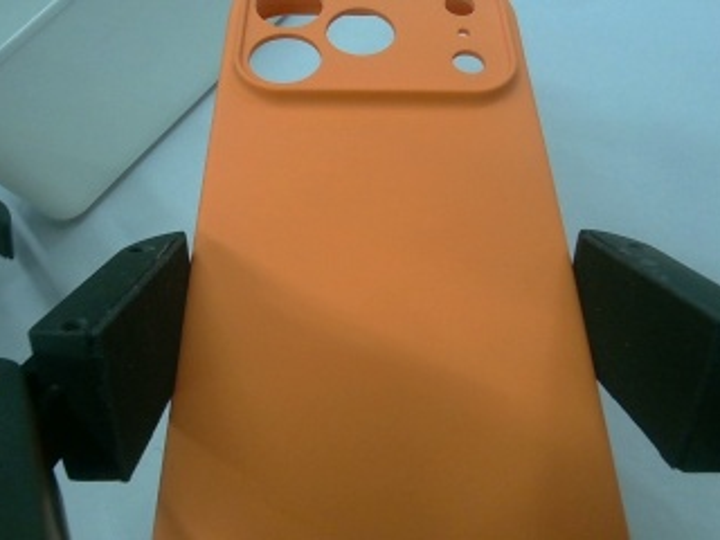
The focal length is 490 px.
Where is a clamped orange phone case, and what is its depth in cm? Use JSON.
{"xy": [388, 410], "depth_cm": 7.9}
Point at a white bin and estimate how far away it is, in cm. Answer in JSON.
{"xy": [52, 84], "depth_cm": 25.9}
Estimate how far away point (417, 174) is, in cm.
9.5
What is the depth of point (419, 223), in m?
0.09
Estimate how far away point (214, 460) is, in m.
0.08
